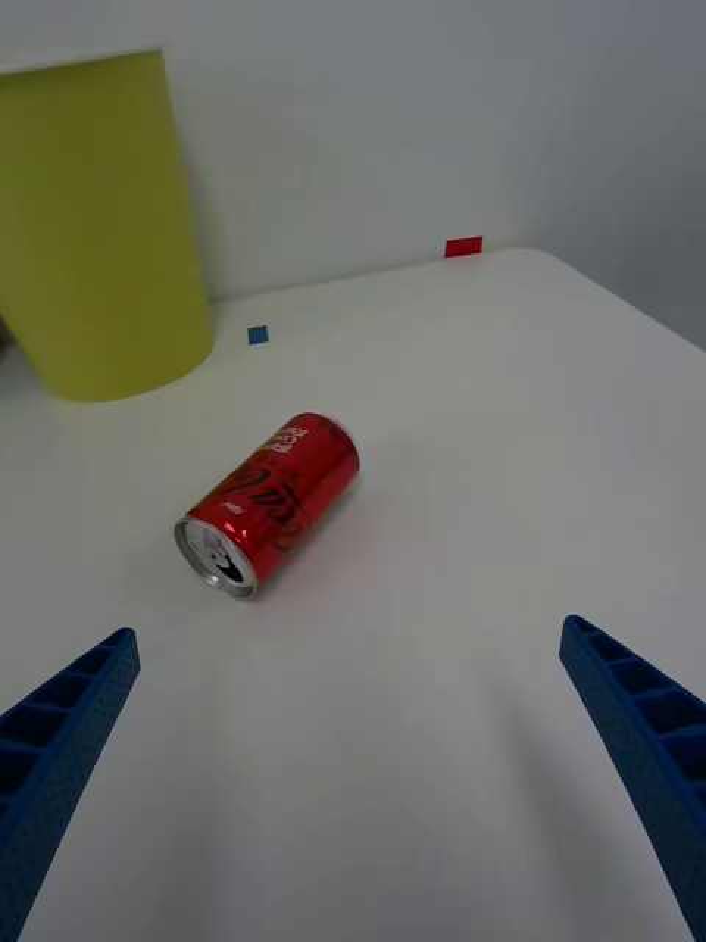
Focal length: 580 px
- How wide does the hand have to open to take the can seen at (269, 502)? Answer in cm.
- 5.0cm
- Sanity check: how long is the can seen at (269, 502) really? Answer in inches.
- 4.4in
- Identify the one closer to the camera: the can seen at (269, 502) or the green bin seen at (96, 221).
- The can
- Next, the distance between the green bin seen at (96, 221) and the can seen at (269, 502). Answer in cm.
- 25.3cm
